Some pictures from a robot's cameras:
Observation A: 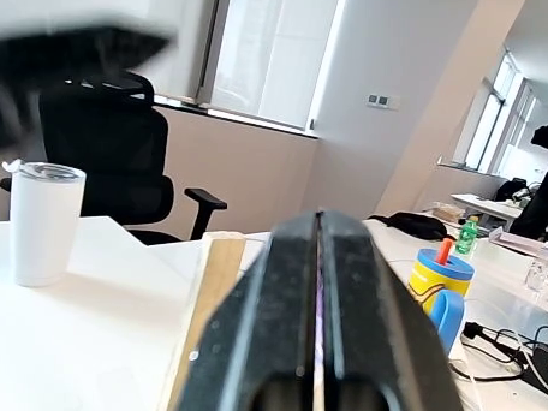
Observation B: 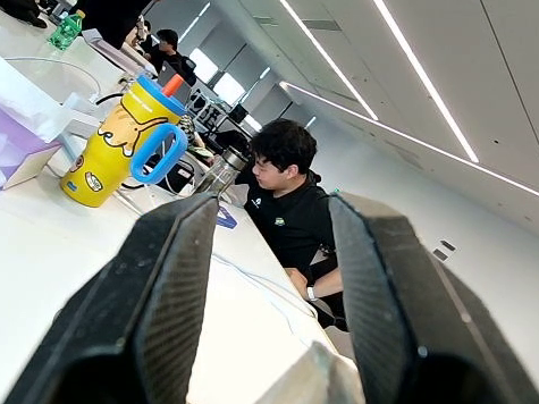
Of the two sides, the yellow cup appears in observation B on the left.
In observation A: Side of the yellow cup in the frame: right.
